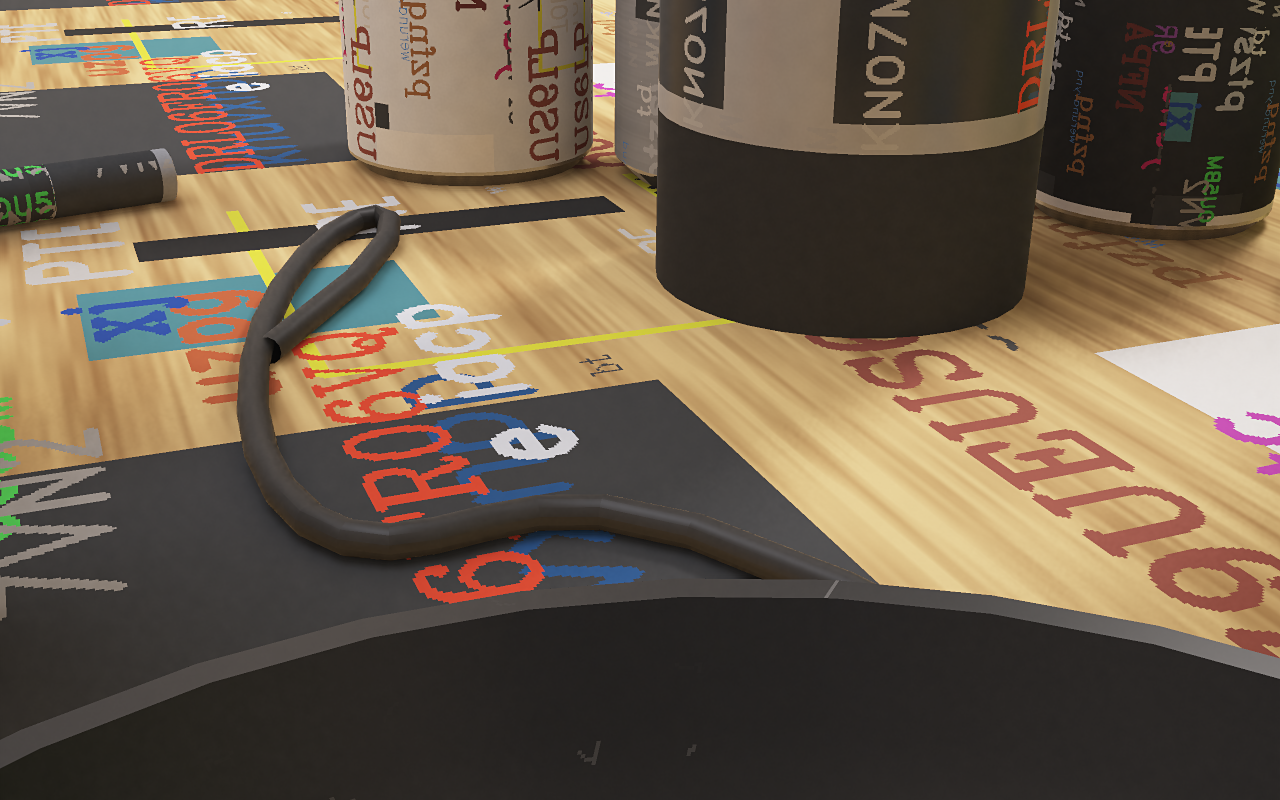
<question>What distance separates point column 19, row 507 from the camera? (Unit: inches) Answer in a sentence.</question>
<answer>Looking through the camera, point column 19, row 507 is about 9.6 in away.</answer>
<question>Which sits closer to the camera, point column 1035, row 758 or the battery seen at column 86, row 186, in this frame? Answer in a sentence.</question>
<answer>In the depth comparison of point column 1035, row 758 and the battery seen at column 86, row 186, the closer one is point column 1035, row 758.</answer>
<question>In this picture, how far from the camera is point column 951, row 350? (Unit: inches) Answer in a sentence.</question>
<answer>Measured from the camera, point column 951, row 350 is 12.4 in away.</answer>
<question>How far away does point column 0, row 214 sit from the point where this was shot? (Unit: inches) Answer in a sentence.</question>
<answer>The distance between the lens and point column 0, row 214 is 14.9 in.</answer>
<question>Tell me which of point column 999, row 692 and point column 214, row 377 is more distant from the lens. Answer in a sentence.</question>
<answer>Between point column 999, row 692 and point column 214, row 377, the more distant from the lens is point column 214, row 377.</answer>
